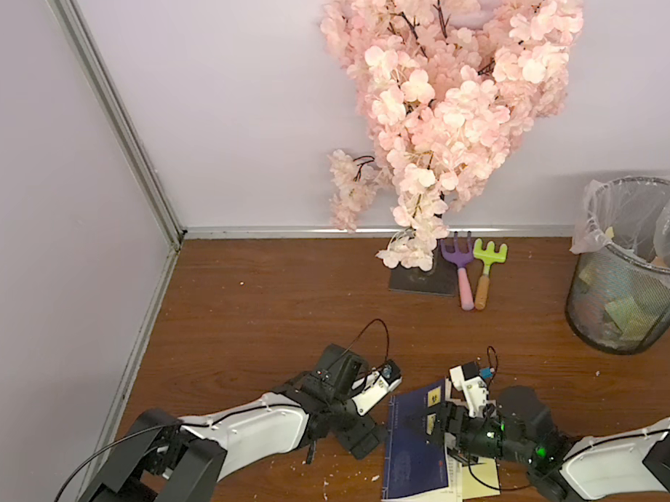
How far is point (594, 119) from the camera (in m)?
1.022
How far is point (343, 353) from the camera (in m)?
0.733
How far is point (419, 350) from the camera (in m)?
1.061
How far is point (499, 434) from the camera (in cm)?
76.1
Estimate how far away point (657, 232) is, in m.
0.974
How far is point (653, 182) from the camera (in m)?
0.946
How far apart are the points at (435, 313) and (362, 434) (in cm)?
34.7
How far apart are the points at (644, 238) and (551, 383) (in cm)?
33.6
